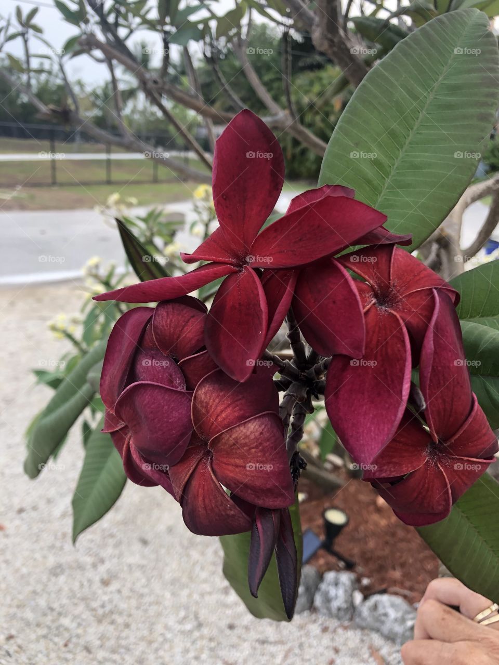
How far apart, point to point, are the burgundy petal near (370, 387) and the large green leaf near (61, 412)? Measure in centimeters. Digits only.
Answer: 29.9
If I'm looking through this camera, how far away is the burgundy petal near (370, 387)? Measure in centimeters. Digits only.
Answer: 23.3
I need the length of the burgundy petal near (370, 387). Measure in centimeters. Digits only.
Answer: 5.2
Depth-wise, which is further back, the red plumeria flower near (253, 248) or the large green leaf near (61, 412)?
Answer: large green leaf
